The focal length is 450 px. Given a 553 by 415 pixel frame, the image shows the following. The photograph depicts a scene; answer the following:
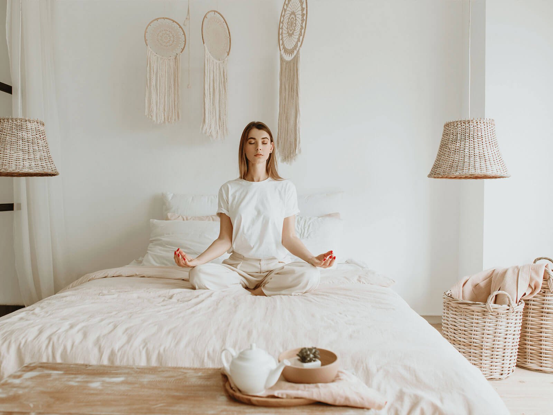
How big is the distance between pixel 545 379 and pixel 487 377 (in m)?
0.29

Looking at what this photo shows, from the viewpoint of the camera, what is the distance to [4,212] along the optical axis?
117 inches

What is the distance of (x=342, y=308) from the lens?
5.45 ft

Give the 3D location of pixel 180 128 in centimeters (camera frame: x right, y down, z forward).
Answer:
(-68, -56, 318)

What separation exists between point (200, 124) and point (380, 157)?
1.29 meters

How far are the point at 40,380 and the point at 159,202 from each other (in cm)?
222

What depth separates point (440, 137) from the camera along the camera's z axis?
312cm

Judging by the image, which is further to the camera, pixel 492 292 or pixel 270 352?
pixel 492 292

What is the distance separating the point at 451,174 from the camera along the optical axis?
238 centimetres

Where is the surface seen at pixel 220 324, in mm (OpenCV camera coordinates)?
(-180, 377, 1444)

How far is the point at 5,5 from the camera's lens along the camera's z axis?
2.87 m

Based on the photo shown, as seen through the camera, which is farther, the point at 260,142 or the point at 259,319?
the point at 260,142

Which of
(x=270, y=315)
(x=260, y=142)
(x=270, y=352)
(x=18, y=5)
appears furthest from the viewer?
(x=18, y=5)

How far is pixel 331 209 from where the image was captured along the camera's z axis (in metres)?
3.01

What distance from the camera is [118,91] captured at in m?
3.18

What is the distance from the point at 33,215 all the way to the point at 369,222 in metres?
2.24

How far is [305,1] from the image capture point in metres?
2.68

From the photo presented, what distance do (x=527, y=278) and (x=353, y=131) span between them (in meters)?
1.45

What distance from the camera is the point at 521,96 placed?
2791 mm

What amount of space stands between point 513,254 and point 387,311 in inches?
61.2

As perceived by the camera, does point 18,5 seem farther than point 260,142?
Yes

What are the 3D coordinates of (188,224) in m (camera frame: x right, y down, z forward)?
(-0.54, 0.10, 2.74)

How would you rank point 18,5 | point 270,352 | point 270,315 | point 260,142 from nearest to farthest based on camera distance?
1. point 270,352
2. point 270,315
3. point 260,142
4. point 18,5
